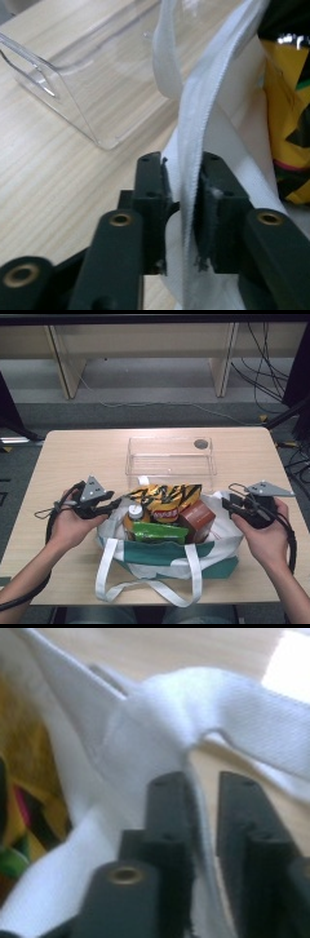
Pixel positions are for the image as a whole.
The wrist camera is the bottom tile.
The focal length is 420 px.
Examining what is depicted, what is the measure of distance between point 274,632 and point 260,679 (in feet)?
0.167

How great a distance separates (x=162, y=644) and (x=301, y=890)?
0.834ft

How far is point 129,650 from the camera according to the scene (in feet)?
0.951

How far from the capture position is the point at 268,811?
85 millimetres

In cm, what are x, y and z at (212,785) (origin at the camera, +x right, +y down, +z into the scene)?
(3.0, 0.1, 22.2)

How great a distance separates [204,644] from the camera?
28.8 cm

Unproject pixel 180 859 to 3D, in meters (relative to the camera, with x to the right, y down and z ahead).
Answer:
(0.005, 0.014, 0.076)

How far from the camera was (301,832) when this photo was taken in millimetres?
202

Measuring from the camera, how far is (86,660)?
28.7 cm

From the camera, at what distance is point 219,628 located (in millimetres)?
298

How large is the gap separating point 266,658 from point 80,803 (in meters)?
0.167

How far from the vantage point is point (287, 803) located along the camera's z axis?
213mm

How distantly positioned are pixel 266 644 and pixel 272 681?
0.124 ft

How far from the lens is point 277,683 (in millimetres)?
262

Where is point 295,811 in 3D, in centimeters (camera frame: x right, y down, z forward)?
(7.0, 1.4, 20.9)

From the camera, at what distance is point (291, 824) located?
0.205 meters
